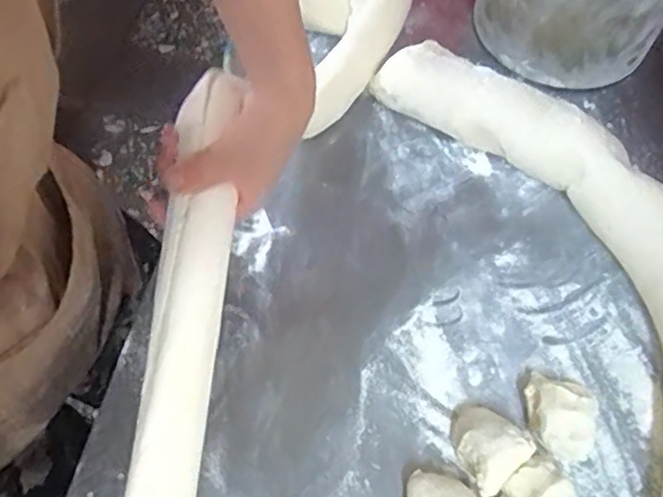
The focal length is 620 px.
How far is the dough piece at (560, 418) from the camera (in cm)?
47.5
